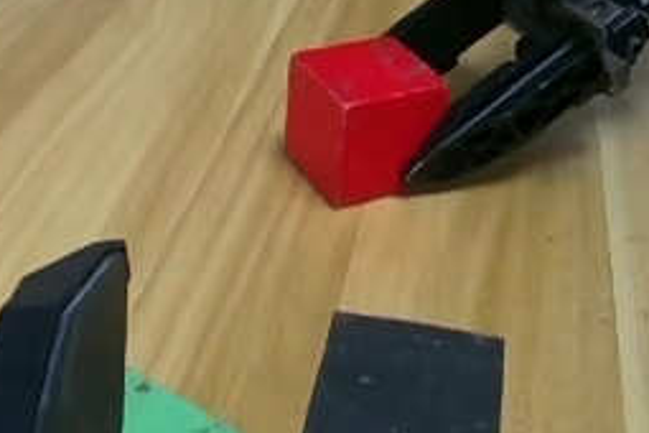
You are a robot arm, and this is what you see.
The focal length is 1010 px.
A gripper closing on the red block needs an opening of about 0.058 m.
